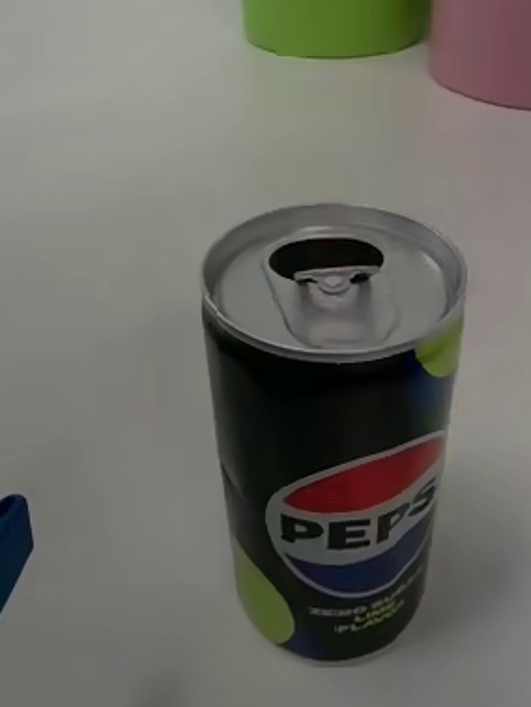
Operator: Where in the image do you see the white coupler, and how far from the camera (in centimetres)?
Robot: No white coupler in view, so I can't say.
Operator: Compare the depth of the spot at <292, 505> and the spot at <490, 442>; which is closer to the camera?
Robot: the spot at <292, 505>
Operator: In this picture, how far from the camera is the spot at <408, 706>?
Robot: 18.0 cm
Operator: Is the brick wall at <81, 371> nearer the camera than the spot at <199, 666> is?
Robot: I don't see any brick wall in this image.
